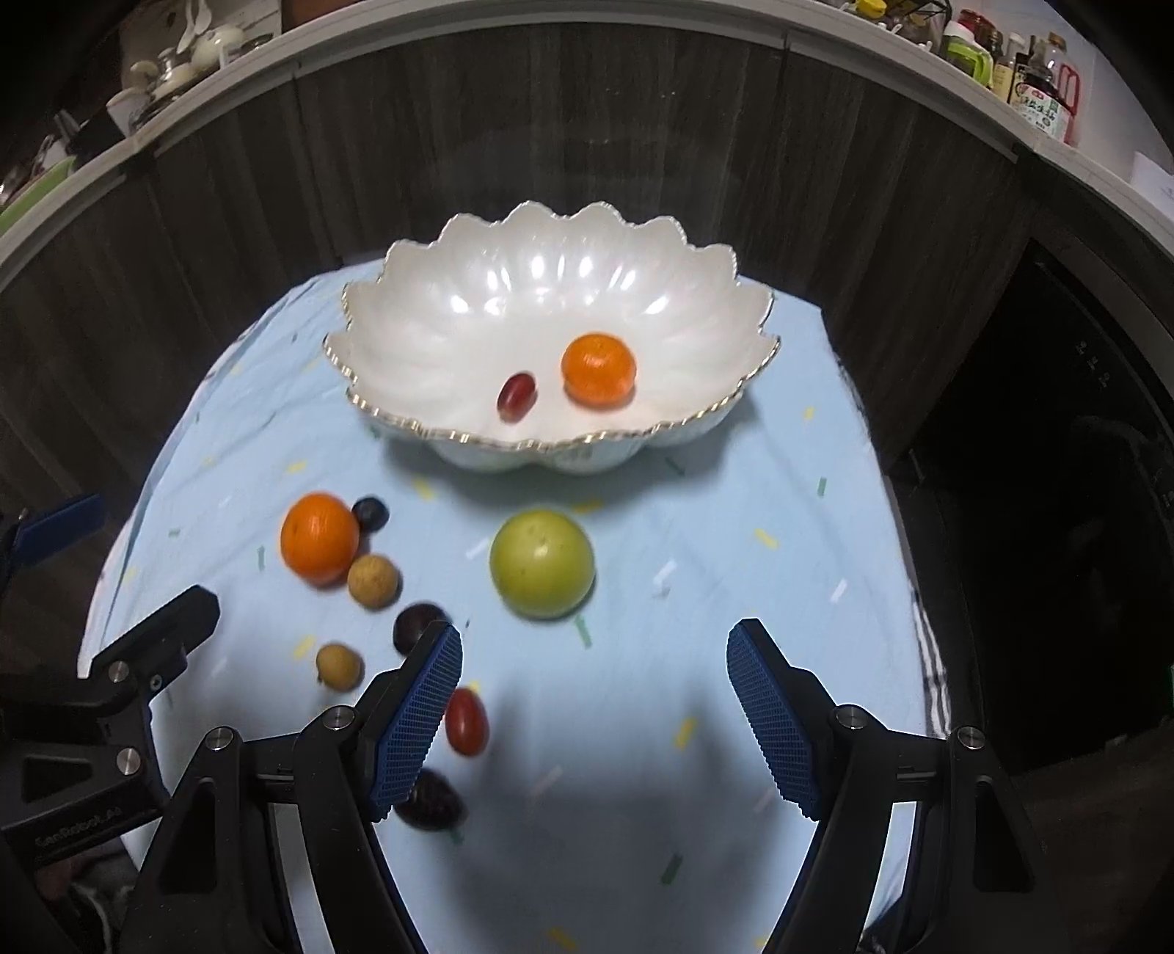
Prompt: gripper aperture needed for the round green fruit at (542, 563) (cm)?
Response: roughly 4.6 cm

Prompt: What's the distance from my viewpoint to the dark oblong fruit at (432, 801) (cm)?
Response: Roughly 14.3 cm.

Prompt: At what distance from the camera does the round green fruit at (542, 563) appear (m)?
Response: 0.184 m or so.

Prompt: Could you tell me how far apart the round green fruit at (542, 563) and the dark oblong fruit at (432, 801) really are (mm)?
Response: Approximately 111 mm.

